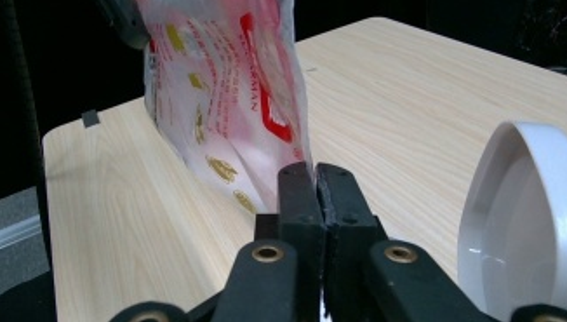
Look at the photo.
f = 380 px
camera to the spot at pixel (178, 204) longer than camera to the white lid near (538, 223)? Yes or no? Yes
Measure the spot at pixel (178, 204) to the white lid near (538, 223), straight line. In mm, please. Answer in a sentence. The direct distance between the spot at pixel (178, 204) and the white lid near (538, 223) works out to 311 mm.
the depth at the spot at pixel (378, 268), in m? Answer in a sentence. The spot at pixel (378, 268) sits 0.068 m from the camera.
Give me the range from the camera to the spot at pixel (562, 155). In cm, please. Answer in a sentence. Seen from the camera, the spot at pixel (562, 155) lies at a depth of 9.9 cm.
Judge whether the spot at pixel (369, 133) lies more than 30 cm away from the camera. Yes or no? Yes
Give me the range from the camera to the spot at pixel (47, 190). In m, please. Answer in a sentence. From the viewpoint of this photo, the spot at pixel (47, 190) is 0.415 m away.
